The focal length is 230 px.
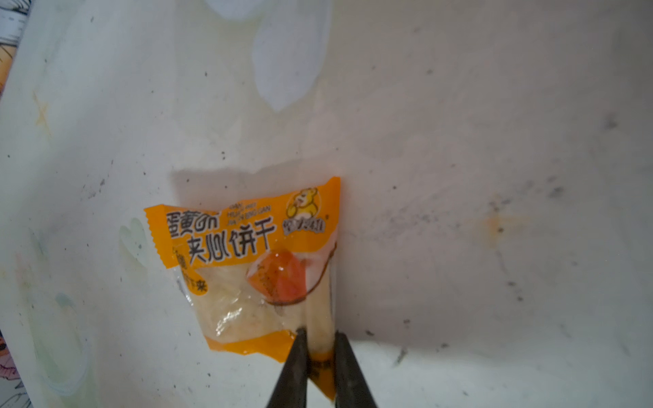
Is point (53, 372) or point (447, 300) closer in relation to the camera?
point (447, 300)

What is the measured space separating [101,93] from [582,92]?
0.746 feet

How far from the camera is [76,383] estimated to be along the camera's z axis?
29.6 centimetres

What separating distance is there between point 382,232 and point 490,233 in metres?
0.033

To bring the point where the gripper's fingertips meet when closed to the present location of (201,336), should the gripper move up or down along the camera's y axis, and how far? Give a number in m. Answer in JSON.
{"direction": "down", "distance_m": 0.022}

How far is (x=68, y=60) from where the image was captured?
6.12 inches

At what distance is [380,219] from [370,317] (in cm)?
3.9

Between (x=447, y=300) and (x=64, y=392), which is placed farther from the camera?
(x=64, y=392)

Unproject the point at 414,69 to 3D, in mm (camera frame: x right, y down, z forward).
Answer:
(30, -43, 71)

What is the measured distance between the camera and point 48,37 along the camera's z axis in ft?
0.526

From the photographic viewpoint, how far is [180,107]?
119 mm

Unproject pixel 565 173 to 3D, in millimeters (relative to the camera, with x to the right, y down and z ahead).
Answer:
(66, -11, 61)

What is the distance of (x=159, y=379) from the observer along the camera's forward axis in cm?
18.8

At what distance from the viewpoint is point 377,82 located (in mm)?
77

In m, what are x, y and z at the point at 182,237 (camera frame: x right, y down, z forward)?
(-0.062, 0.009, 0.103)

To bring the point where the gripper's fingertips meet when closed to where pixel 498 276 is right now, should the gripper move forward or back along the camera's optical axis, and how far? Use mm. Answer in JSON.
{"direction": "back", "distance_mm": 22}

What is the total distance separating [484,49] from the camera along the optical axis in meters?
0.064

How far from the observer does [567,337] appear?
6.8 cm

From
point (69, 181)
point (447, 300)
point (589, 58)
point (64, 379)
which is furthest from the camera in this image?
point (64, 379)

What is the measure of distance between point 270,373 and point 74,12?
0.235m

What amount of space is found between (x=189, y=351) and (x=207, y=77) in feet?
0.534

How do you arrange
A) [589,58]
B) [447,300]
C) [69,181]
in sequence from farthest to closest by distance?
[69,181] → [447,300] → [589,58]

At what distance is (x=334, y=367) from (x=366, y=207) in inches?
2.15

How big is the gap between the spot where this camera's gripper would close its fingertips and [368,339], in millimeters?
22

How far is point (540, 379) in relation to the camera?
73 mm

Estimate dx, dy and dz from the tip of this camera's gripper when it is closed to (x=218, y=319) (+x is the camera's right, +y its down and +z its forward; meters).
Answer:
(-0.045, -0.006, 0.011)

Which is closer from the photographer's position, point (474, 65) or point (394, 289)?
point (474, 65)
